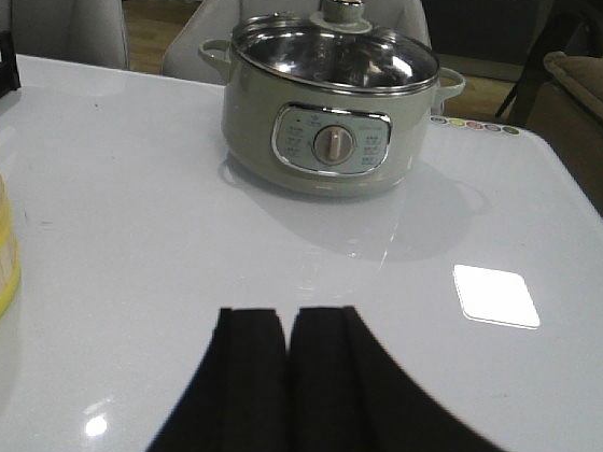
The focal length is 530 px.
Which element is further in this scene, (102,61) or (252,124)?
(102,61)

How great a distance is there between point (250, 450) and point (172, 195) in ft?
1.693

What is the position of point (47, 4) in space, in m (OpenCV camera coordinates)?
(-0.437, -0.381, 0.892)

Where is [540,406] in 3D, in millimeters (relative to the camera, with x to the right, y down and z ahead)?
(181, 137, 421)

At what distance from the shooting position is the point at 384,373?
0.297ft

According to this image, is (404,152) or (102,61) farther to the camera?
(102,61)

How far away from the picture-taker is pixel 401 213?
609 millimetres

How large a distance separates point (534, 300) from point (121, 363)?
378mm

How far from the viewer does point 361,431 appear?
8.3 cm

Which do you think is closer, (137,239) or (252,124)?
(137,239)

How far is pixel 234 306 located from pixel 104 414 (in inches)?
5.13

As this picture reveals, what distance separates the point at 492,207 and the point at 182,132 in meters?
0.400

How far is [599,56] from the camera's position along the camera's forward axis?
169.2 cm

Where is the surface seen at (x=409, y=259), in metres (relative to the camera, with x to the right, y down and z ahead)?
(0.109, 0.034, 0.540)

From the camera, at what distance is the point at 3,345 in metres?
0.389

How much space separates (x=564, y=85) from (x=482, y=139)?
86.8 centimetres

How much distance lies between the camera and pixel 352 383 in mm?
92

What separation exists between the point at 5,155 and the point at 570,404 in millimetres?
602

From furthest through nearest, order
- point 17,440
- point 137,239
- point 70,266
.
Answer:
point 137,239 → point 70,266 → point 17,440

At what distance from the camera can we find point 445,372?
16.93 inches

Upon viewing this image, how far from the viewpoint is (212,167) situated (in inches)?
24.75

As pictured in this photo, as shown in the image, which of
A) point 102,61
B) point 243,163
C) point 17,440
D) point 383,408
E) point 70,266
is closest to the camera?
point 383,408

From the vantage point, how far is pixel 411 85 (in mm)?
533
